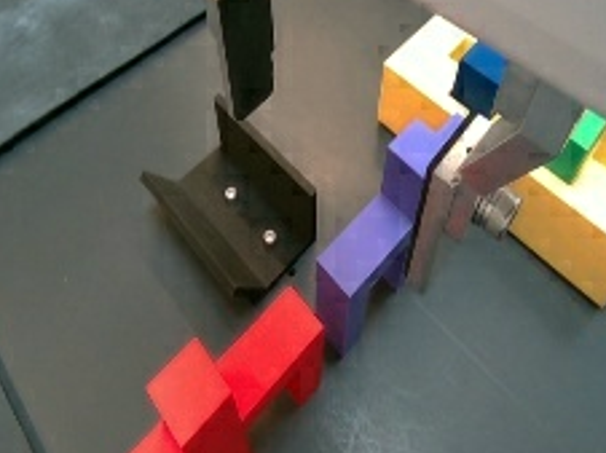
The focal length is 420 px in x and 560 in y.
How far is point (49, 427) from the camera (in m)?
0.289
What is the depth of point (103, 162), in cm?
39.5
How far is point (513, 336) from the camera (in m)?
0.320
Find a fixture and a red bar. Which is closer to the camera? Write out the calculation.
Fixture: pixel (234, 207), depth ≈ 36.5 cm
Red bar: pixel (202, 427), depth ≈ 19.4 cm
Depths: 19.4 < 36.5
Answer: red bar
